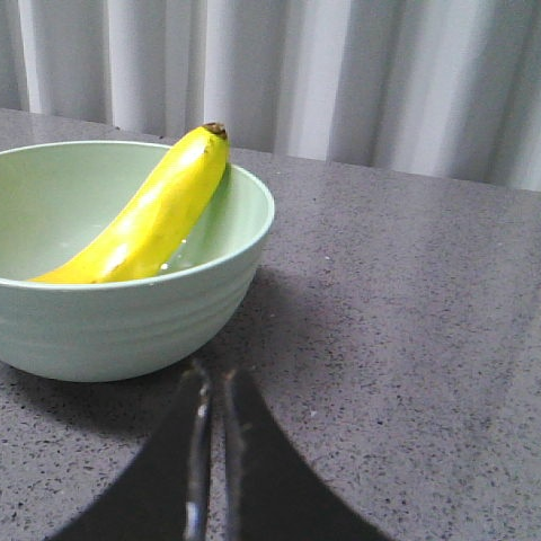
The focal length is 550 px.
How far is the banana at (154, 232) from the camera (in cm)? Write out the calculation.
Real size ≈ 4.3 cm
Edge pixels: (127, 203), (173, 252)
Size in pixels = √((173 − 127)² + (252 − 203)²) = 67 px
Distance = focal length × real size / size in pixels = 550 × 4.3 / 67 = 35.3 cm
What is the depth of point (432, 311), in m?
0.39
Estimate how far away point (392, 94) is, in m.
0.65
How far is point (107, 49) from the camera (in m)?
0.75
